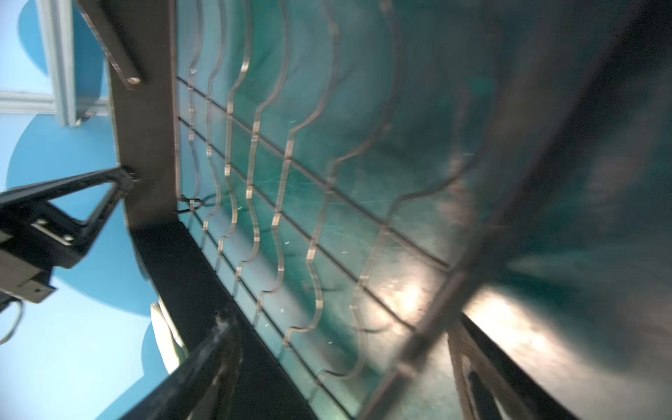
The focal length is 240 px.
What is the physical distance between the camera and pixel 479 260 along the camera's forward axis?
10.4 centimetres

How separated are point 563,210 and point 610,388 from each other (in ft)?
0.20

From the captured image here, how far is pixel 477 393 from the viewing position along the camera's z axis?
7.3 centimetres

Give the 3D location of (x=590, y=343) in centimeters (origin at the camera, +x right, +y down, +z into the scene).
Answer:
(9.2, 5.1, 8.6)

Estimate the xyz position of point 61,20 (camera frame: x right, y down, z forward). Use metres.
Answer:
(-0.406, -0.235, 0.346)

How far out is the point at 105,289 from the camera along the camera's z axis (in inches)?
23.39

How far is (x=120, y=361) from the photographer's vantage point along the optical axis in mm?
600

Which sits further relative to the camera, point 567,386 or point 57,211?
point 57,211

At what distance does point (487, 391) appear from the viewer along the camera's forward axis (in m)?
0.06

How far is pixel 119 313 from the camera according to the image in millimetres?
608

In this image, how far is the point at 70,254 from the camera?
188mm

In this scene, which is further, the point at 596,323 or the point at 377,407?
the point at 377,407

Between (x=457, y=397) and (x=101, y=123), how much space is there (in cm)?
89.8

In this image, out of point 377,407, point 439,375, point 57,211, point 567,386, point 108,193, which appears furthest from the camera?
point 108,193

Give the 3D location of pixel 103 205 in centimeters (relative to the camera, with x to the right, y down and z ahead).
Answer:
(-20.6, 1.1, 20.8)

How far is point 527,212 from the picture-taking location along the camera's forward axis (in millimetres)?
90

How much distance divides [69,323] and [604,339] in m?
0.89

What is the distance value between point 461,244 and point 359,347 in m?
0.10

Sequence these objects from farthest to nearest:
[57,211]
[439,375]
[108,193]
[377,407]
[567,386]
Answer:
[108,193] → [57,211] → [377,407] → [439,375] → [567,386]

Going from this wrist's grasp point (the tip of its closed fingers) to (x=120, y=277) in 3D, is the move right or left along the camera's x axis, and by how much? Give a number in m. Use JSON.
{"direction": "left", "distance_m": 0.562}

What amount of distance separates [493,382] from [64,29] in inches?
24.21

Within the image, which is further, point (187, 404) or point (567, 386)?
point (567, 386)

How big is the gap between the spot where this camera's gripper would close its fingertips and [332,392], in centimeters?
14.0

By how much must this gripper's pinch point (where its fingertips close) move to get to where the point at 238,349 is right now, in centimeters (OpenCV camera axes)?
(-3.9, 1.0, 0.2)

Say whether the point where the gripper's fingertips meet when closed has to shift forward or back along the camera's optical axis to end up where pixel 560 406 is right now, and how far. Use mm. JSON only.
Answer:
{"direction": "back", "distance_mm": 43}

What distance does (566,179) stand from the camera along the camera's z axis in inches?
3.22

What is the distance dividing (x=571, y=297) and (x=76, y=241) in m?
0.32
